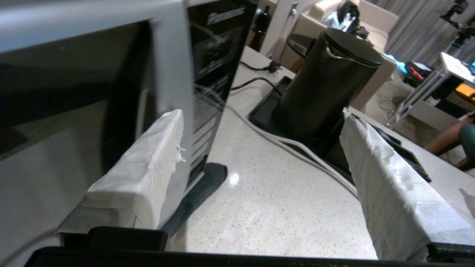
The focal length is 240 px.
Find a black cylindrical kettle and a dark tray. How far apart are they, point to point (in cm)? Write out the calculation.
Black cylindrical kettle: at (327, 82), depth ≈ 42.4 cm
Dark tray: at (267, 111), depth ≈ 53.7 cm
Difference in the image plane ≈ 10.2 cm
Depth difference = 53.7 - 42.4 = 11.3 cm
Straight-line distance = sqrt(difference in the image plane^2 + depth difference^2) = sqrt(10.2^2 + 11.3^2) = 15.2 cm
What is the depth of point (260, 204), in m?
0.362
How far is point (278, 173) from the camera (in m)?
0.416
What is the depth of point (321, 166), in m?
0.464
